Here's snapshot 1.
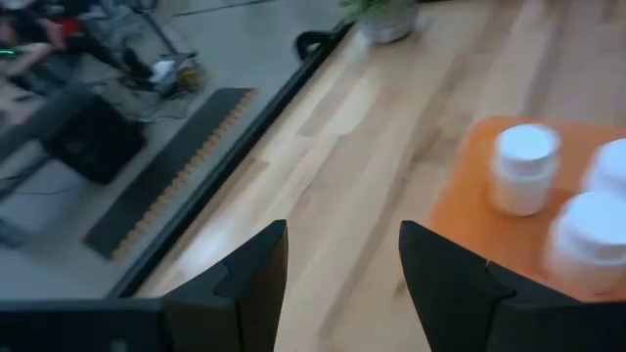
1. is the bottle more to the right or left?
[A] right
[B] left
[A]
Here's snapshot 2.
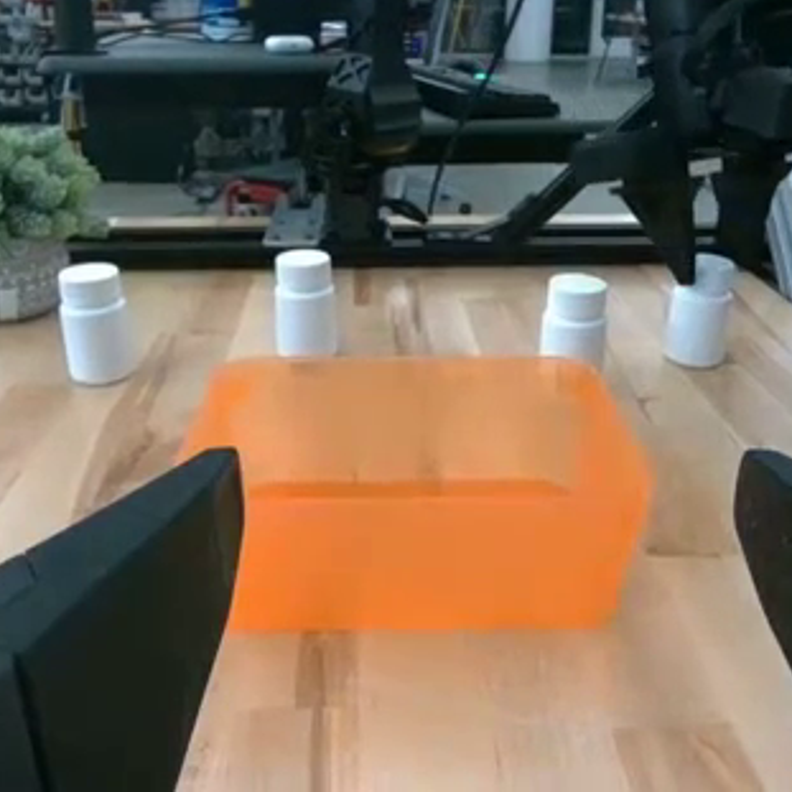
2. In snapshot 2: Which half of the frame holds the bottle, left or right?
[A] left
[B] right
[A]
